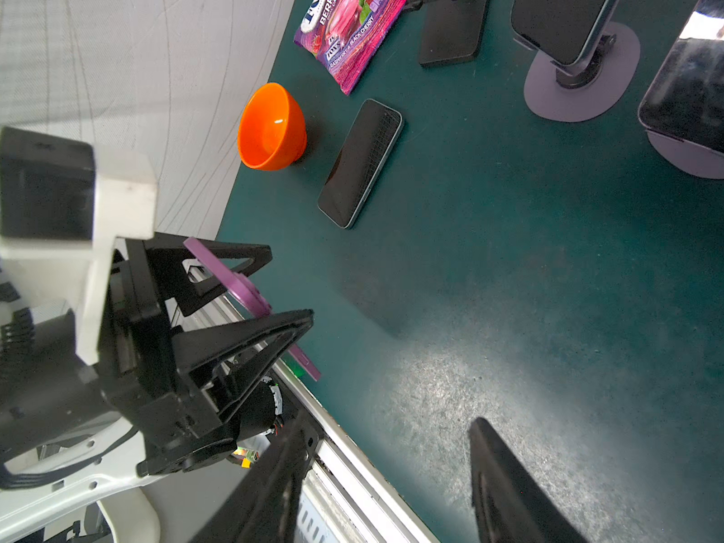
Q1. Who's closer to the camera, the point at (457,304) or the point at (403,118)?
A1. the point at (457,304)

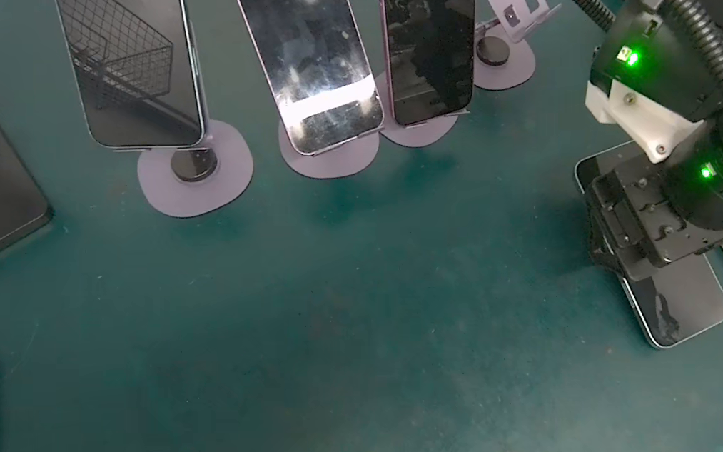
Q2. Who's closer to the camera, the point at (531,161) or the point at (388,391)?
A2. the point at (388,391)

